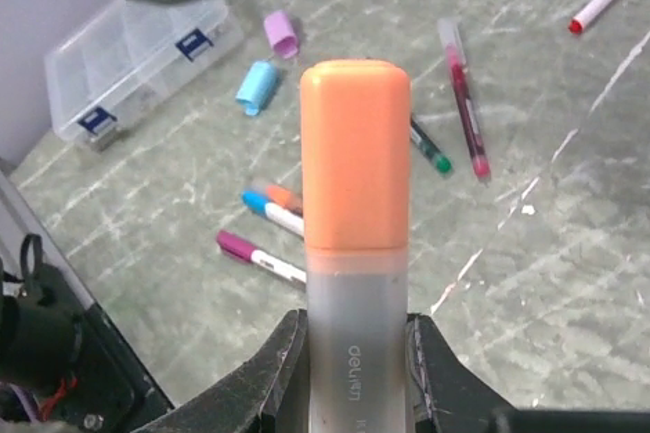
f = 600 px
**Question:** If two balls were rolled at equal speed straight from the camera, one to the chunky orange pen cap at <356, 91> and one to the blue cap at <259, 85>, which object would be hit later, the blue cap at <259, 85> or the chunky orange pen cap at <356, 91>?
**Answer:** The blue cap.

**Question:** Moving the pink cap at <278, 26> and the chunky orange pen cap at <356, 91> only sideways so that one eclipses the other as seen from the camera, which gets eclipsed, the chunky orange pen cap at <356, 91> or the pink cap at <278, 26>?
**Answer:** The pink cap.

